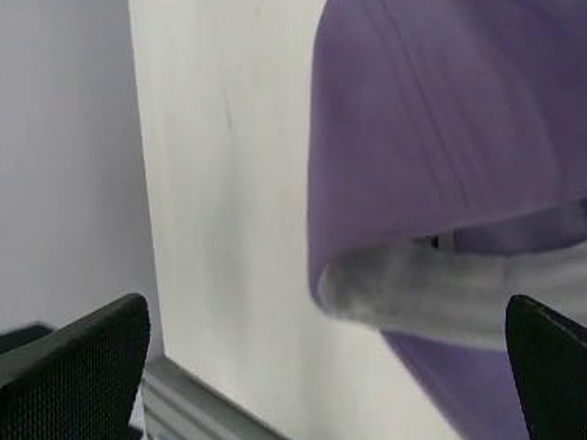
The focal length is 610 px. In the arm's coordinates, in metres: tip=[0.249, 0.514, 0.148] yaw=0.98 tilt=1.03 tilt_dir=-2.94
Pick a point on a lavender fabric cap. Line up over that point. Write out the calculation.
Lavender fabric cap: pixel (530, 47)
Spot straight below the gripper: (383, 292)
Error right in the picture ≈ 0.009 m
Error up in the picture ≈ 0.062 m
Picture right, in the arm's axes = (cos(yaw), sin(yaw)) = (cos(0.98), sin(0.98)) = (0.557, 0.830)
Picture up, in the arm's axes = (-sin(yaw), cos(yaw)) = (-0.830, 0.557)
Move = error right × picture right + error up × picture up = 0.009 × (0.557, 0.830) + 0.062 × (-0.830, 0.557) = (-0.046, 0.042) m
Goal = tip + move = (0.249, 0.514) + (-0.046, 0.042) = (0.203, 0.556) m
Distance to move = √((-0.046)² + 0.042²) = 0.062 m
Lined up already (within 0.02 m)? 0.062 ≥ 0.02, so no
